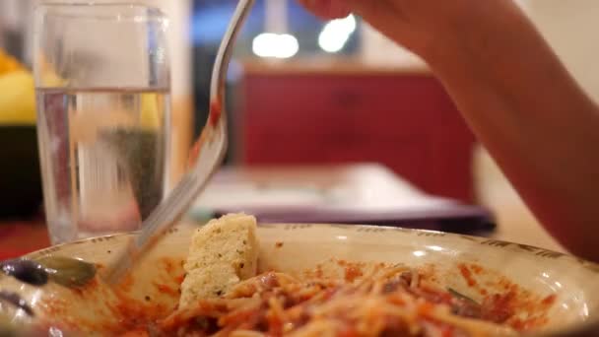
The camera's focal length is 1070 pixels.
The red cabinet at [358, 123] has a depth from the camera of 417.7 centimeters.
